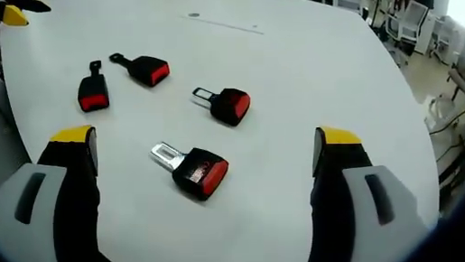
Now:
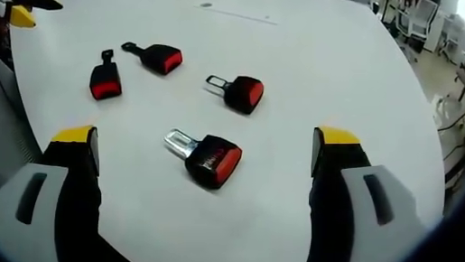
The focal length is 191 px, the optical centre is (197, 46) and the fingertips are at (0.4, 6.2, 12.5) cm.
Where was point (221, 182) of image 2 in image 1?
[208, 193]
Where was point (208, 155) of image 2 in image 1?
[194, 168]
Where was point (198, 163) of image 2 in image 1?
[185, 176]
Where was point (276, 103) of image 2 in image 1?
[263, 114]
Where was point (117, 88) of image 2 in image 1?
[105, 100]
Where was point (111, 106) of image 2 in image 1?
[99, 118]
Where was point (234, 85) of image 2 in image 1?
[220, 97]
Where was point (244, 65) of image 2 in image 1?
[231, 76]
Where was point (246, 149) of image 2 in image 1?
[232, 162]
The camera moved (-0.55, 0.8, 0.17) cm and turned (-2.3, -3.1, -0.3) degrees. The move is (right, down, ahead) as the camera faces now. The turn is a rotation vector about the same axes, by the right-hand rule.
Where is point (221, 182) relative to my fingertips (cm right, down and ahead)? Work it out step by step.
In image 1: (208, 193)
Lens distortion: too large to triangulate
Estimated depth ~ 15.7 cm
Right of the camera ~ 2.5 cm
Down from the camera ~ 13.7 cm
Offset = (right, down, depth) - fingertips = (2.5, 13.7, 15.7) - (0.4, 6.2, 12.5) = (2.1, 7.5, 3.2) cm
Between the fingers? no
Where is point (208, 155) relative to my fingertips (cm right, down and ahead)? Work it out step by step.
In image 1: (194, 168)
Lens distortion: too large to triangulate
Estimated depth ~ 17.2 cm
Right of the camera ~ 1.1 cm
Down from the camera ~ 11.1 cm
Offset = (right, down, depth) - fingertips = (1.1, 11.1, 17.2) - (0.4, 6.2, 12.5) = (0.7, 4.9, 4.7) cm
Between the fingers? no
